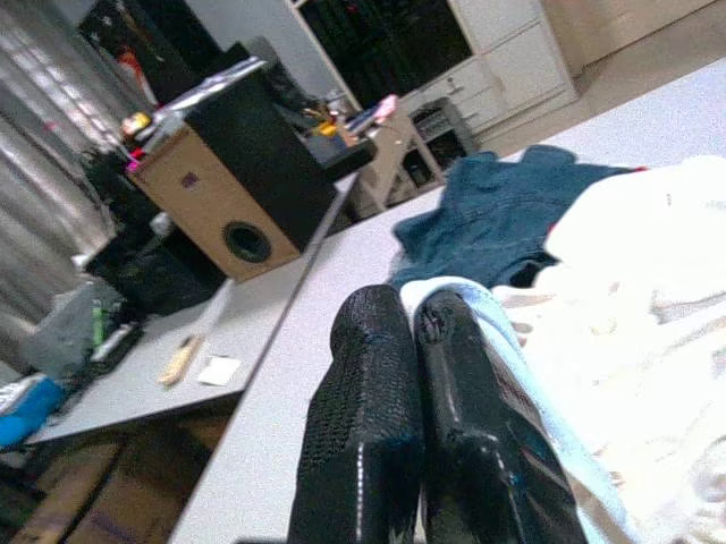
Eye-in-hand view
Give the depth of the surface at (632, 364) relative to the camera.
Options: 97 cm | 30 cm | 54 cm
30 cm
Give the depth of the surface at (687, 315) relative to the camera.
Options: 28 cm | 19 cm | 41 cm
28 cm
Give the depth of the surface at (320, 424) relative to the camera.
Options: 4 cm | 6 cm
6 cm
